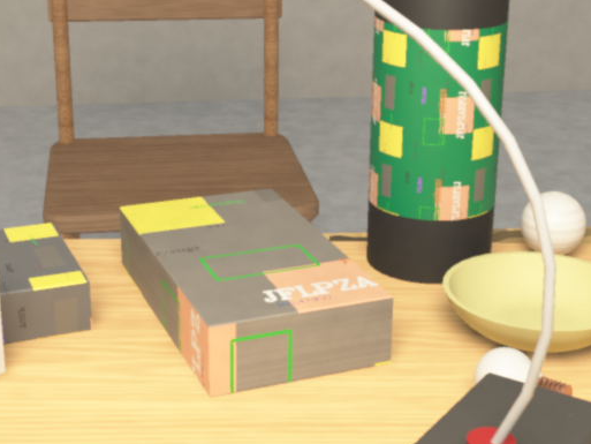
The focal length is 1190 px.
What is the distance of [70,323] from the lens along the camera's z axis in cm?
63.0

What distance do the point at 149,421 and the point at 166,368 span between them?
0.051 metres

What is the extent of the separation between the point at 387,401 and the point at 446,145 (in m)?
0.166

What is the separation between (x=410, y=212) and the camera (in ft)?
2.245

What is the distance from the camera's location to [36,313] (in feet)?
2.036

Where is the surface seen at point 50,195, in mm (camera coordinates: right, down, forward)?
(-396, -43, 1938)

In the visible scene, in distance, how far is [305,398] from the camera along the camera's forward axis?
57.1cm

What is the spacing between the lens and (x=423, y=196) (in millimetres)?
678

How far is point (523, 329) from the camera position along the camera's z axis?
587mm

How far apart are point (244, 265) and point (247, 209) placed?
0.084m

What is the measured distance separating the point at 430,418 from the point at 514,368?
4.5 centimetres

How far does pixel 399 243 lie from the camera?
0.695 metres

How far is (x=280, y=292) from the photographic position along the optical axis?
1.945 ft

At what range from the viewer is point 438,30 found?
2.110 feet

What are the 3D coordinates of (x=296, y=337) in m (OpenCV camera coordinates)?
(0.001, 0.056, 0.577)

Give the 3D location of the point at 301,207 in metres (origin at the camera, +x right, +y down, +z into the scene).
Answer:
(0.009, -0.024, 1.906)

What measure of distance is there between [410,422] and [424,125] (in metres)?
0.185
